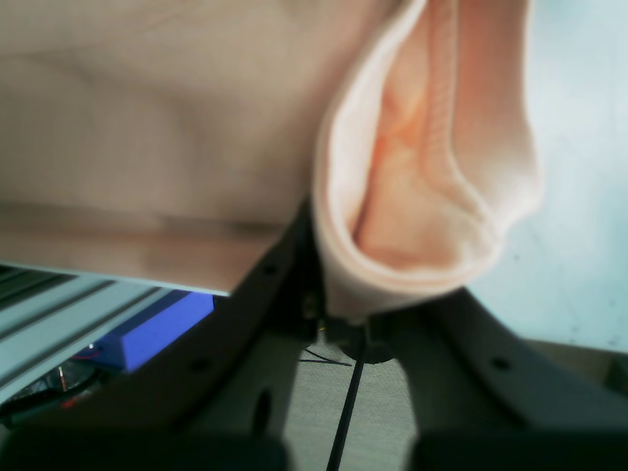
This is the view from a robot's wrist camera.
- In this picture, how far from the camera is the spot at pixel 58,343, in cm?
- 28.8 centimetres
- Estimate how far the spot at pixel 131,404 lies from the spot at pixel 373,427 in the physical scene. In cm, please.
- 120.8 centimetres
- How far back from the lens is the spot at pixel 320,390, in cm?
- 110.2 centimetres
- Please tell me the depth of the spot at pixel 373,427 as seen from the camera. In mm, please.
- 1096 millimetres
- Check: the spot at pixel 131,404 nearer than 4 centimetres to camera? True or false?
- False
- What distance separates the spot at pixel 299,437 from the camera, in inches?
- 46.4 inches
